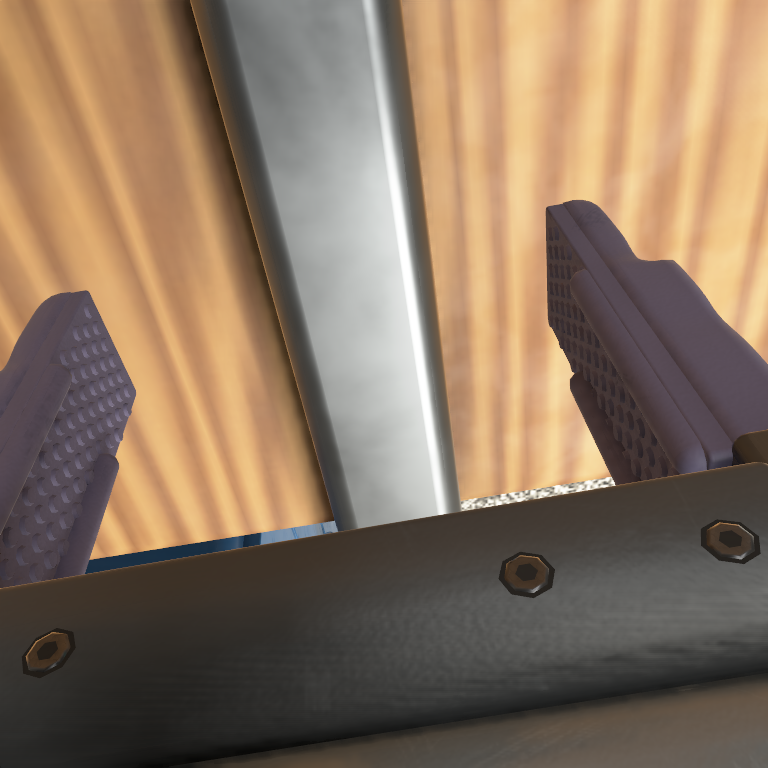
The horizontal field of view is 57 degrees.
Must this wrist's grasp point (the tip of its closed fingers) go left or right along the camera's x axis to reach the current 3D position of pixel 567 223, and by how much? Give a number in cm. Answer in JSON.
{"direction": "right", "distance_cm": 4.7}

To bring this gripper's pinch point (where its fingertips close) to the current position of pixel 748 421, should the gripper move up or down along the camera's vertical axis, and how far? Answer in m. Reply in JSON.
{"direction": "down", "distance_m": 0.022}

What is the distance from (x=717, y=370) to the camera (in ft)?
0.30

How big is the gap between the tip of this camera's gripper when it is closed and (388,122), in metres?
0.06

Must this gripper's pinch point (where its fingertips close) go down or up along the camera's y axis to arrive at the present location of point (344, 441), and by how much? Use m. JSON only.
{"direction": "down", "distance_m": 0.037}

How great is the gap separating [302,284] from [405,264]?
1.19 inches

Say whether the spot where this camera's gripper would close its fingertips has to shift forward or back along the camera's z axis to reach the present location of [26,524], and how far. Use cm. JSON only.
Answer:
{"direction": "back", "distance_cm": 4.5}

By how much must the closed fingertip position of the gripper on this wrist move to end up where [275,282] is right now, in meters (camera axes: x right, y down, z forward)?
(-0.020, -0.012, 0.053)

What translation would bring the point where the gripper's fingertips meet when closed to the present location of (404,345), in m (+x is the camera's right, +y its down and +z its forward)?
(0.019, 0.005, 0.065)

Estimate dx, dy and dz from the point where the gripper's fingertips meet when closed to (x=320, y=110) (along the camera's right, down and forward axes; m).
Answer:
(-0.004, -0.051, 0.022)

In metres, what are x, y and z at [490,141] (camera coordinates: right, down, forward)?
(0.035, -0.080, 0.232)

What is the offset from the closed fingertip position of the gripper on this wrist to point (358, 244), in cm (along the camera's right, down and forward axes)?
(0.5, -2.2, 4.4)

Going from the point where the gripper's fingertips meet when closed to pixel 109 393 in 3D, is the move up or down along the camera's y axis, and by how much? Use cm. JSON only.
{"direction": "down", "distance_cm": 1.9}

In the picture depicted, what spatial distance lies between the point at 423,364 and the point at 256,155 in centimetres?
8.1

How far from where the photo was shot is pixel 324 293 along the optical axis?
0.671 ft

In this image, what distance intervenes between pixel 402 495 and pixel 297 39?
0.15 metres

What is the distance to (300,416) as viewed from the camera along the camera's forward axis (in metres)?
0.29

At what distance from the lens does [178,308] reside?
26.0cm

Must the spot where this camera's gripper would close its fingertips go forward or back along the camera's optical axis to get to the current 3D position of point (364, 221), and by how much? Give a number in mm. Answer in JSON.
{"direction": "forward", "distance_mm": 40}

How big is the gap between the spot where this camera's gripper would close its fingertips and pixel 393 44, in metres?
0.07
